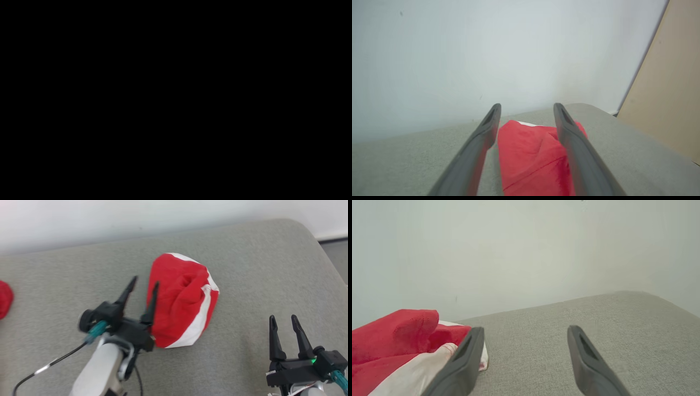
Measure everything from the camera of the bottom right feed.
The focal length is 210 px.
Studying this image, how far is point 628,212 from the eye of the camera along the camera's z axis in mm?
578

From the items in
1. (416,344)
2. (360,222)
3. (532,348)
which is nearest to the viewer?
(416,344)

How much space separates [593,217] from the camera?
0.578m

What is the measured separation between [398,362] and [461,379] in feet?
0.551

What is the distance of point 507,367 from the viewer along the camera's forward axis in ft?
0.903

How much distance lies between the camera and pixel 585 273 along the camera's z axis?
620 millimetres

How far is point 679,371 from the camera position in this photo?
228 mm

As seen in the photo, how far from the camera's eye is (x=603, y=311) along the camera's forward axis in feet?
1.308

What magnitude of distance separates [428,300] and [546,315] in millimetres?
383

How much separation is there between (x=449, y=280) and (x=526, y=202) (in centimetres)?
29.0

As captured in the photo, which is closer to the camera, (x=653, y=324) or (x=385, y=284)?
(x=653, y=324)

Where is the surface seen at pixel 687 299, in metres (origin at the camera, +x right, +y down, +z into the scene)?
(0.531, 0.003, 0.662)

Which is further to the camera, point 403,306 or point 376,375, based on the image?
point 403,306

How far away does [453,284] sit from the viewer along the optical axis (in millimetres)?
608

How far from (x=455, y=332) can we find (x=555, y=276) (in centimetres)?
38.9

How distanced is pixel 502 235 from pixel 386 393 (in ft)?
1.537

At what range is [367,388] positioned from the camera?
0.187m

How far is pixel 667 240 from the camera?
603 millimetres

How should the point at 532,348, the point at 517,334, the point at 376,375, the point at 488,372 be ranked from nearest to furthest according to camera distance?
the point at 376,375, the point at 488,372, the point at 532,348, the point at 517,334

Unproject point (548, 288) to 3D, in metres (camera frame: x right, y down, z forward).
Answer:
(0.067, -0.026, 0.628)

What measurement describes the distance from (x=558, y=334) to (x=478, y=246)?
36.3 centimetres

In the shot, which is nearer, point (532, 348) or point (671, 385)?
point (671, 385)

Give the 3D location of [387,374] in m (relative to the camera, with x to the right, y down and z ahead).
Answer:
(-0.135, 0.074, 0.197)
